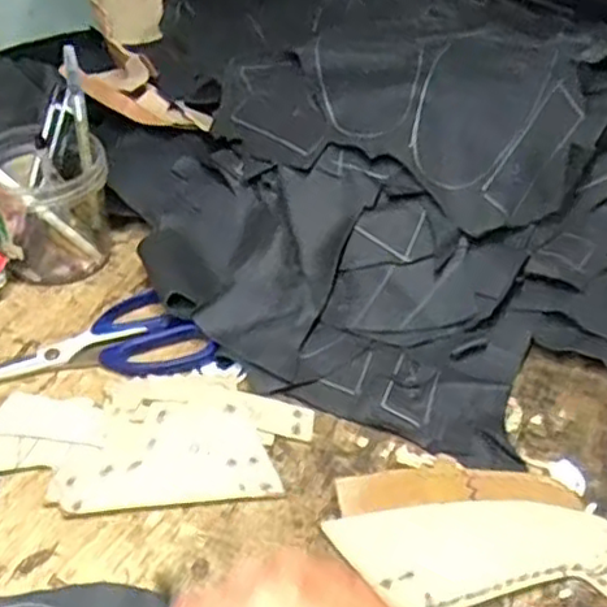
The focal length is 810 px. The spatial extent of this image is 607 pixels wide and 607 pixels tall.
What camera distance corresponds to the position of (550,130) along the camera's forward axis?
0.62 meters

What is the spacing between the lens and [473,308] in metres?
0.57

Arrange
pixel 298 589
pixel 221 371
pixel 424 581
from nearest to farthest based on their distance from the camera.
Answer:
1. pixel 298 589
2. pixel 424 581
3. pixel 221 371

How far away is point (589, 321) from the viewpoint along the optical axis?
0.58 meters

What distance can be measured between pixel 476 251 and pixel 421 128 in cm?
9.8

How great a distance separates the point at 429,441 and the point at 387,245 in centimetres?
15.3

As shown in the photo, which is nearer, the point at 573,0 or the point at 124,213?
the point at 124,213

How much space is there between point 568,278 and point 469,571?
246 mm

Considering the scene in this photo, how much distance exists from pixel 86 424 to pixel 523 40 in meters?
0.45

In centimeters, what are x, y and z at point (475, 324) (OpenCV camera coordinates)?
(11.9, 1.5, 56.6)

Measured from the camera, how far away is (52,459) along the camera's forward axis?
48.9 cm

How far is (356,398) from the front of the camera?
535 millimetres

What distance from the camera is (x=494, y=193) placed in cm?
59.3

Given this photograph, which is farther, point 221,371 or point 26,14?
point 26,14

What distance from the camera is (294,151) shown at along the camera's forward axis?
62.3 centimetres

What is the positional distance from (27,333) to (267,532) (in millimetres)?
238

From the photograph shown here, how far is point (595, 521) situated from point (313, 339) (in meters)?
0.21

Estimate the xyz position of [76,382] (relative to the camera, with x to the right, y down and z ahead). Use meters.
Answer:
(-0.151, 0.053, 0.537)

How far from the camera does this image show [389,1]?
2.470 feet

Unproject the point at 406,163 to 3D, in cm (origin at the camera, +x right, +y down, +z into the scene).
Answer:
(7.4, -10.2, 59.6)

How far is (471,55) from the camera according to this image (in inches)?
25.29

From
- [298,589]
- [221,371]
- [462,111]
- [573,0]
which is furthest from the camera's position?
[573,0]

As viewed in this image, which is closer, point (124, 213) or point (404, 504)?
point (404, 504)
